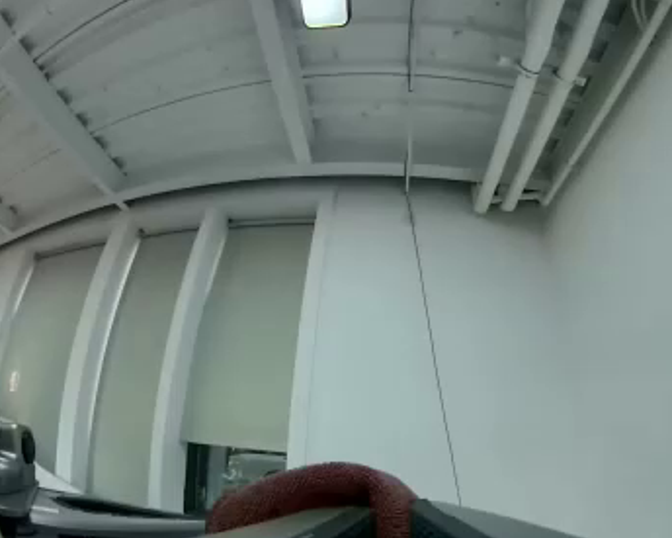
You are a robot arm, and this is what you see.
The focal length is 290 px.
Q1. Camera distance of the point at column 358, row 448 (m)?
A1. 1.28

Q2. what is distance of the point at column 551, row 249 to the camera
Measure in m.
A2. 1.66

Q3. Is the point at column 434, row 184 further back in the scene than the point at column 407, row 384? (yes/no)
A3. yes

Q4. how far away is the point at column 362, row 186 from the camera in this shot
Measure in m.
A4. 2.21

Q5. How far away does the point at column 157, row 439 sit from the point where this was shot (m)?
A5. 1.45

Q6. From the point at column 434, row 184, how far is the point at column 358, row 448 (m)?
A6. 1.84

Q7. Camera-to-point at column 585, row 466 range (m)?
A7. 0.92

